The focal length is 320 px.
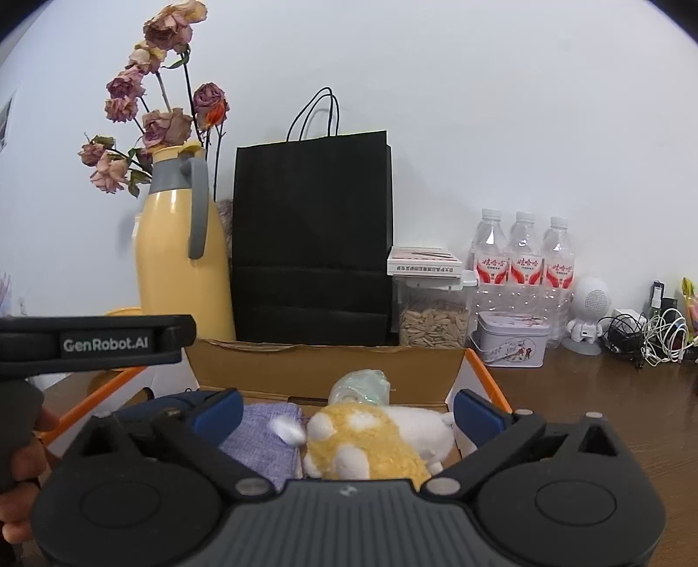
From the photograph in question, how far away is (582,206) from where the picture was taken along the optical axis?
0.460 m

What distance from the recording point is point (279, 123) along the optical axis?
0.529 meters

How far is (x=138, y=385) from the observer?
0.262 metres

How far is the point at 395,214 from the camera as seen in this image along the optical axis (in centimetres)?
54.1

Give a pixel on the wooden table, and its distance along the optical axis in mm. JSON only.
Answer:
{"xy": [589, 393], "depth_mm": 340}

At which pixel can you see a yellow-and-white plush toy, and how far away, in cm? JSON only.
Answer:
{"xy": [371, 441], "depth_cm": 17.5}

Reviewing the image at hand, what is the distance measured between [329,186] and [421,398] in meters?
0.316

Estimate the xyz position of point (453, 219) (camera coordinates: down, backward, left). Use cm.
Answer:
(-16.5, -52.4, -18.0)

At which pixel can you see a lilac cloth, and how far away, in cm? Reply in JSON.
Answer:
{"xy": [266, 436], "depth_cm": 25.4}

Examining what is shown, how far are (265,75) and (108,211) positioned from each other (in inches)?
21.58

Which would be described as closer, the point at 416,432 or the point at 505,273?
the point at 416,432

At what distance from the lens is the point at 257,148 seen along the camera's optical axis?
45.9 centimetres

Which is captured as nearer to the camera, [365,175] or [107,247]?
[365,175]

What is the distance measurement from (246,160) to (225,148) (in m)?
0.154

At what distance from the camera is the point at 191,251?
35.9 cm

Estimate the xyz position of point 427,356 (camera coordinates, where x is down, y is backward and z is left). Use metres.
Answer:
(0.043, -0.324, -0.079)

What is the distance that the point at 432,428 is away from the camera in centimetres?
22.6

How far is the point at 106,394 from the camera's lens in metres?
0.217

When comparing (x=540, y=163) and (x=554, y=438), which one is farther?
(x=540, y=163)

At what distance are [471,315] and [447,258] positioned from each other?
0.405ft
